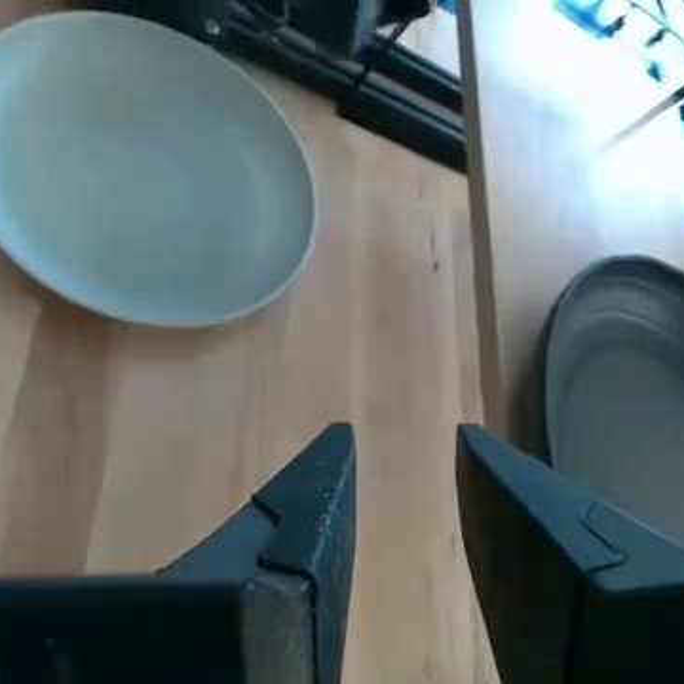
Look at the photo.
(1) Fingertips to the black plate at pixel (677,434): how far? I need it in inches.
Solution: 8.9 in.
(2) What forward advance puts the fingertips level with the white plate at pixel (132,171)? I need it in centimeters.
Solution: 27.3 cm.
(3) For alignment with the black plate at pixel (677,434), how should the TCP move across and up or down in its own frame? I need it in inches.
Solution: 5.4 in right, then 3.3 in down.
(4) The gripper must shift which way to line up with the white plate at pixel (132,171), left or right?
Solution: Left.
